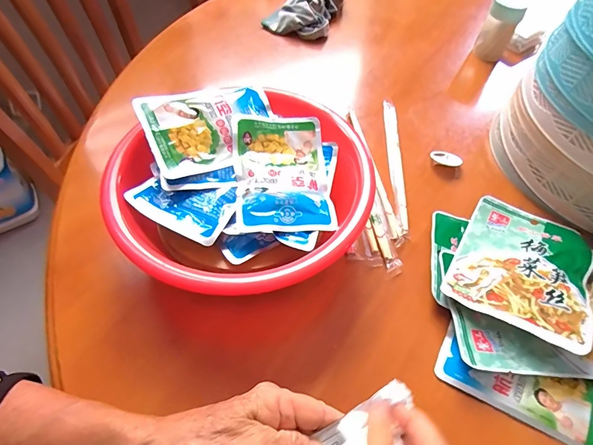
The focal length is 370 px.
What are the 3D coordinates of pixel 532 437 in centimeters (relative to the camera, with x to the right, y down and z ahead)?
(17.9, 16.3, 28.1)

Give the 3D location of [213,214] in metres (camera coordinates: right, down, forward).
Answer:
(-0.073, -0.007, 0.324)

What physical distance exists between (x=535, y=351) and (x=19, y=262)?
1486 millimetres

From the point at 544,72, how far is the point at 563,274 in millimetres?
211

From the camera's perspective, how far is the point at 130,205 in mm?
317

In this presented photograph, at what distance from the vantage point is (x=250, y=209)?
0.319 m

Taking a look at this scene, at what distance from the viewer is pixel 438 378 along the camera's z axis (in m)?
0.301

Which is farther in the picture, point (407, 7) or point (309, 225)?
point (407, 7)

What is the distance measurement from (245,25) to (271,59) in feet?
0.375

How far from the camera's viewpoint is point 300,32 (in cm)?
59.3

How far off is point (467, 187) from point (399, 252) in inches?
5.14

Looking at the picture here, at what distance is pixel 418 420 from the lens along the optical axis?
235 millimetres

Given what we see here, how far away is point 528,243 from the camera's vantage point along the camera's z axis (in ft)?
1.172

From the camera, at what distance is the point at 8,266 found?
1.248 meters

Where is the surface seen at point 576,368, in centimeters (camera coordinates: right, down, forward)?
(22.1, 11.6, 29.4)

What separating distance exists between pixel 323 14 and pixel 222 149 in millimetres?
383

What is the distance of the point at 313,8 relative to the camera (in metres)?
0.589

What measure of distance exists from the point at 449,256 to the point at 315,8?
18.03 inches

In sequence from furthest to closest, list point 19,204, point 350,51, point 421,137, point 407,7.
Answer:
point 19,204
point 407,7
point 350,51
point 421,137

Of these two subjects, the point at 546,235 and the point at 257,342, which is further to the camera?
the point at 546,235

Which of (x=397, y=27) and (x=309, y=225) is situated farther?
(x=397, y=27)

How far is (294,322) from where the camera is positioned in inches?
12.89

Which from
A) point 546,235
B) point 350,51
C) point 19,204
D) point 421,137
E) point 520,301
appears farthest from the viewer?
point 19,204
